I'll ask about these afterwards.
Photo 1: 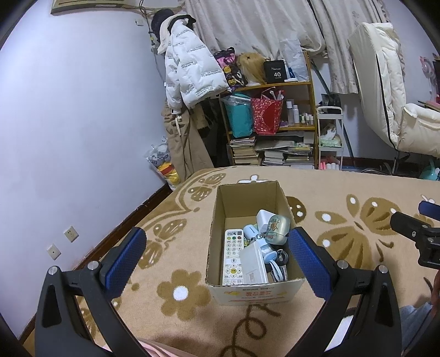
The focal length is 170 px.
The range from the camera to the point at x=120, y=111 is 1.073 m.
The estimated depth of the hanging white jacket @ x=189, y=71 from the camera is 0.824 m.
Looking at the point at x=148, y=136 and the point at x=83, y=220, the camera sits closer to the point at x=83, y=220.
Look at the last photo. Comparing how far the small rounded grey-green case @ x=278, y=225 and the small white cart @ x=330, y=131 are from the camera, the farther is the small white cart.
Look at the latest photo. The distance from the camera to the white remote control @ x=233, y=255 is 0.319 m.
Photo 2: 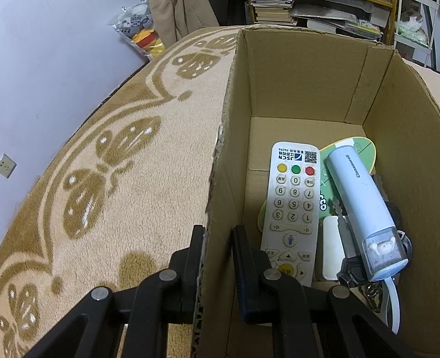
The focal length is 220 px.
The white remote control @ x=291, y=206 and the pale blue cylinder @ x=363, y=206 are 0.054 m apart.
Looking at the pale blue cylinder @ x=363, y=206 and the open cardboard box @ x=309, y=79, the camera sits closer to the pale blue cylinder.
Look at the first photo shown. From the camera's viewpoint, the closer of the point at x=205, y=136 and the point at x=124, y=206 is the point at x=124, y=206.
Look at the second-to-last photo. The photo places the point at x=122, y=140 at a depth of 1.113 m.
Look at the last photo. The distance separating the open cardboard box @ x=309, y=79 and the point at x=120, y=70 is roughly 1.134 m.
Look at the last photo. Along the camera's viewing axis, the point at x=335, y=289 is 0.064 m out.
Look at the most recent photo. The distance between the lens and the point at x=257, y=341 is 0.131 m.
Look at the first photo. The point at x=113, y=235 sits 1.046 m from the camera.
